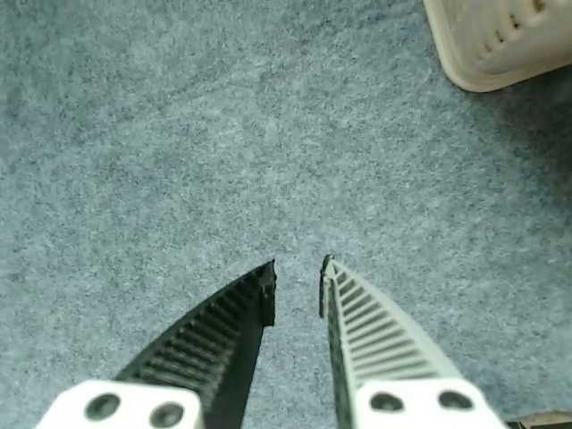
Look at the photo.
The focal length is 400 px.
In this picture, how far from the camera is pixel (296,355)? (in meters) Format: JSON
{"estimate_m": 0.234}
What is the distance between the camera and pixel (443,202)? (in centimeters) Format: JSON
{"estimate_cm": 19.6}
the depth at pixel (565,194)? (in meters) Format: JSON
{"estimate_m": 0.182}
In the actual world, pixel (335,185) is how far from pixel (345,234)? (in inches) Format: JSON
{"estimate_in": 1.0}
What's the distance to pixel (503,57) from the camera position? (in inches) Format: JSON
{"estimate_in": 4.9}
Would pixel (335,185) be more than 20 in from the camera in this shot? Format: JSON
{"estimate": false}
